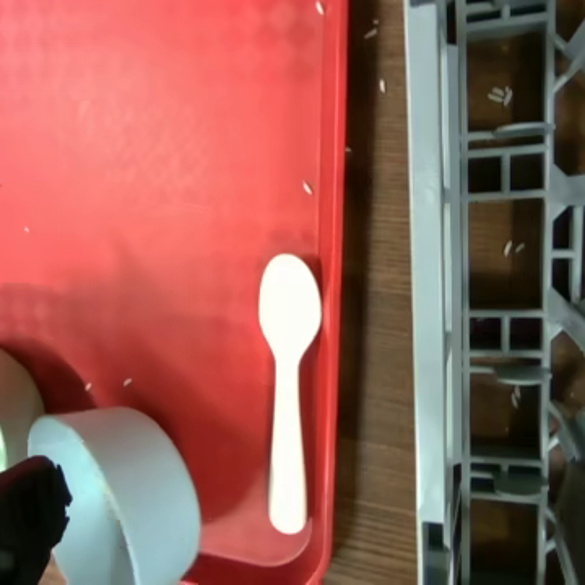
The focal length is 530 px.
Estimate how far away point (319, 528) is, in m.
0.289
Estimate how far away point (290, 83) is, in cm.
25.9
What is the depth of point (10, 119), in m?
0.311
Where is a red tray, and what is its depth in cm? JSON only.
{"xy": [121, 163], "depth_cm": 29.4}
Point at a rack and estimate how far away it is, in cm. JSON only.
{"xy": [576, 244], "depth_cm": 22.2}
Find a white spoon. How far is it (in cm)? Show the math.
Position in the image: (288, 405)
Edge pixels: (290, 254), (290, 533)
Size in the image = 533 - 254 = 279 px
Physical size ≈ 15.5 cm
Distance = focal length × physical size / size in the image = 530 × 15.5 / 279 = 29.4 cm
